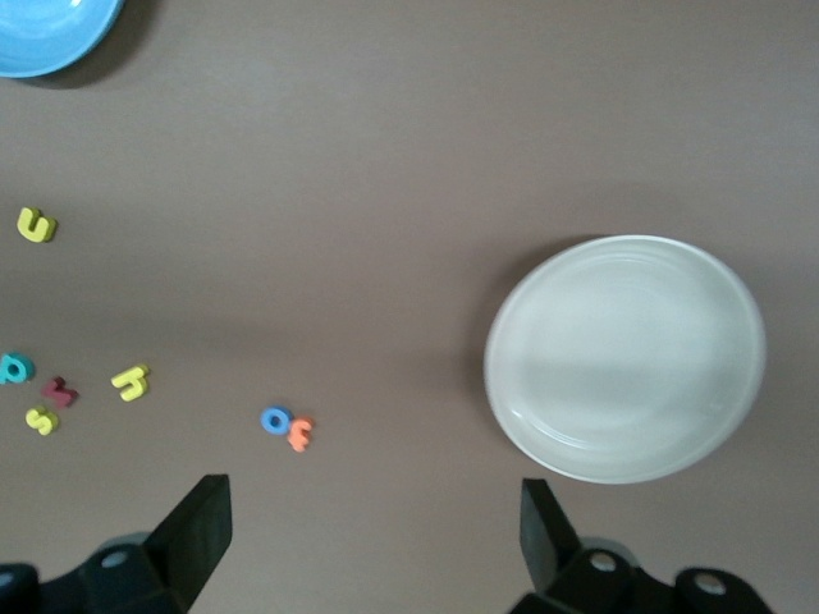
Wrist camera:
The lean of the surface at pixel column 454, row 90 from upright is 90°.
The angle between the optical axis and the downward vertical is 17°.
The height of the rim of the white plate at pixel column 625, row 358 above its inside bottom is 1.9 cm.
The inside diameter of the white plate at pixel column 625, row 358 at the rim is 19.1 cm.
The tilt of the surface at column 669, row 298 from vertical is 81°.
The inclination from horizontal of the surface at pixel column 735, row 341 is 30°.
